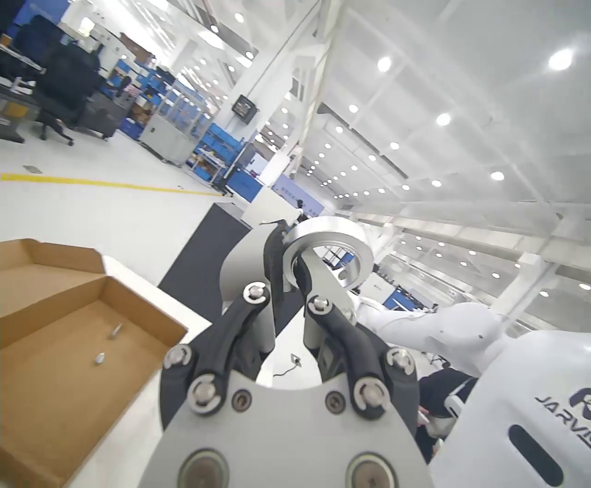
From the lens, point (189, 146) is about 555 cm away.
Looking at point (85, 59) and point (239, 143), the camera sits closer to point (85, 59).
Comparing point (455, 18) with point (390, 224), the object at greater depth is point (390, 224).
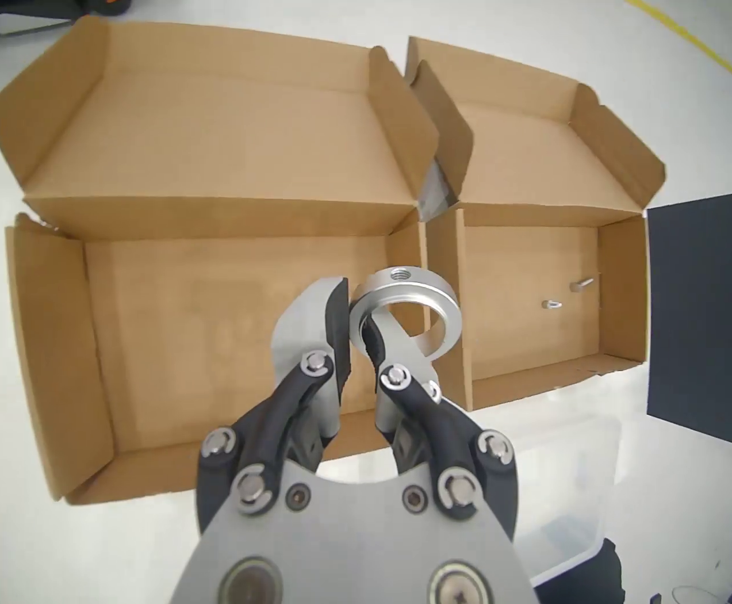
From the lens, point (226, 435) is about 7 cm away.
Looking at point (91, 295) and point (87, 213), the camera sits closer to point (87, 213).
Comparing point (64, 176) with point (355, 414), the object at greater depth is point (355, 414).
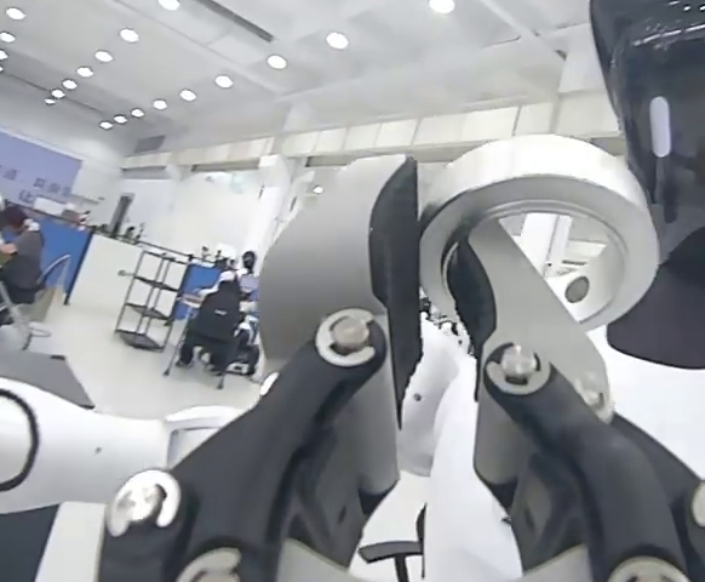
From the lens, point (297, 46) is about 756 cm away.
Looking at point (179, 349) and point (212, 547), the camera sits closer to point (212, 547).
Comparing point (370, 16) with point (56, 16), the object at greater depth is point (56, 16).
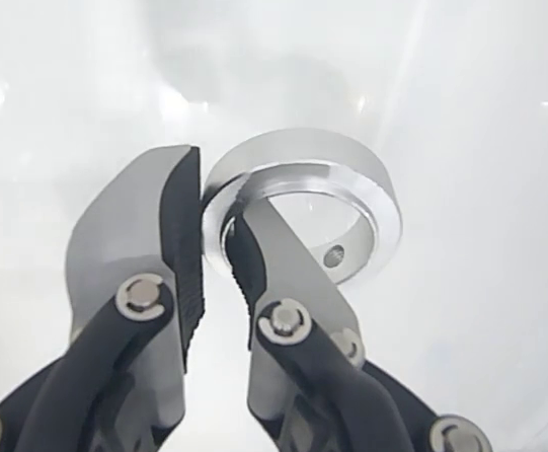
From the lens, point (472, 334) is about 28 cm away.
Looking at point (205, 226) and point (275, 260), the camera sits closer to point (275, 260).
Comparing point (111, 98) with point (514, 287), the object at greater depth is point (514, 287).
